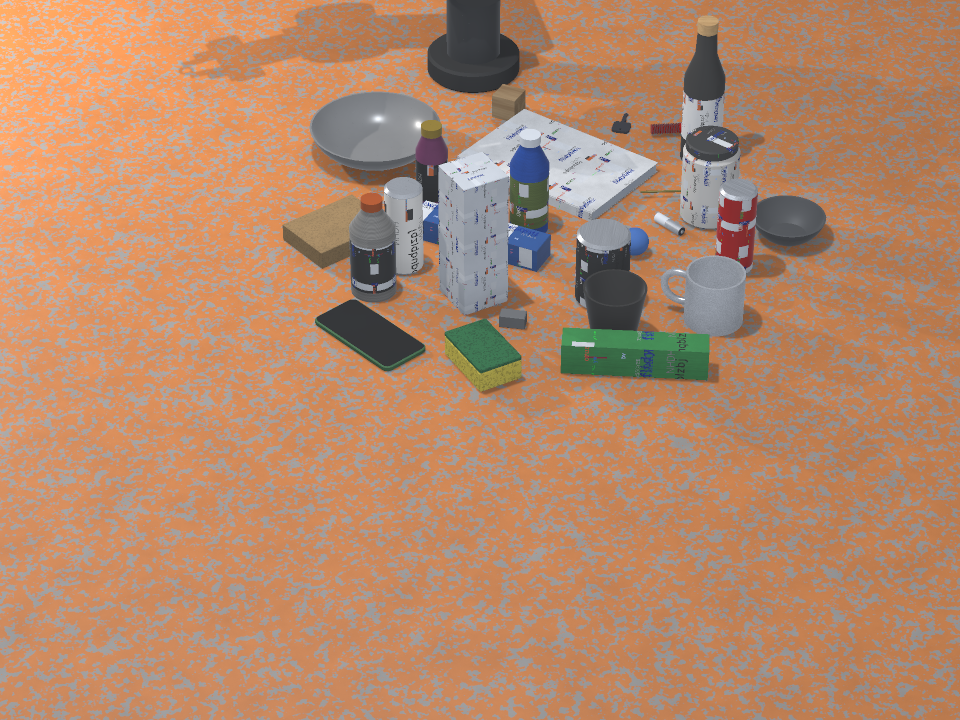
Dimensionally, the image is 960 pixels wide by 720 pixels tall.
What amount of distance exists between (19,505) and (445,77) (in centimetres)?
112.3

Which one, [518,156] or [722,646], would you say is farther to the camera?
[518,156]

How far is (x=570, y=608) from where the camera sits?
10.740ft

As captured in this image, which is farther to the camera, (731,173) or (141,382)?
(731,173)

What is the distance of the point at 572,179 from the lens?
398.8 cm

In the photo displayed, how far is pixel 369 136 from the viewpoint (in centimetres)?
410.2

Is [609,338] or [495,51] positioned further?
[495,51]

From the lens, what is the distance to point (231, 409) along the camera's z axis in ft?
11.746

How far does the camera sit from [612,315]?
3.641 metres

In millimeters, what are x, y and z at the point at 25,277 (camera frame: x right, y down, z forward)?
(-634, -115, 3817)

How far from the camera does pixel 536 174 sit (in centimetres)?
383.3

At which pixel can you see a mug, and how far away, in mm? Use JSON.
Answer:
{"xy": [710, 294], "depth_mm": 3669}

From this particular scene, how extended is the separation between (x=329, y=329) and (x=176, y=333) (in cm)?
20.8

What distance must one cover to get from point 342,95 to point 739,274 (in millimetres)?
799

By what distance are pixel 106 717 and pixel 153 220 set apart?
3.313ft

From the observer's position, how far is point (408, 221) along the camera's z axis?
376.5 cm

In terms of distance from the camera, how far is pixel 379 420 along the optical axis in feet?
11.686

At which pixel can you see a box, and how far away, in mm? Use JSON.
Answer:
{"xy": [635, 353], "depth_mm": 3613}

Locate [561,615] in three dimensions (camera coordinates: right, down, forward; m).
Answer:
(0.097, 0.305, 3.264)
